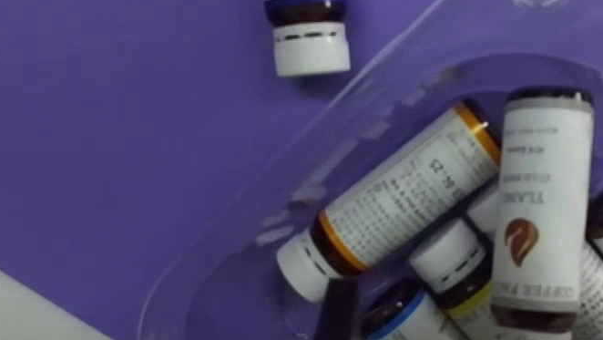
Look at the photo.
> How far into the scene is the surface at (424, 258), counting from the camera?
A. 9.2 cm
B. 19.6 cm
B.
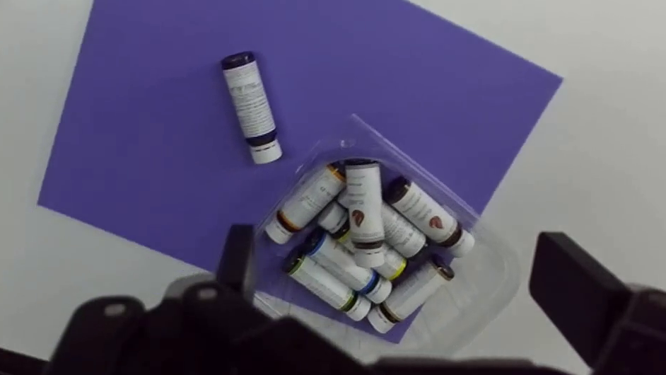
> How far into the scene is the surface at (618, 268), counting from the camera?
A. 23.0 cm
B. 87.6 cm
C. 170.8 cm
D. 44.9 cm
D.
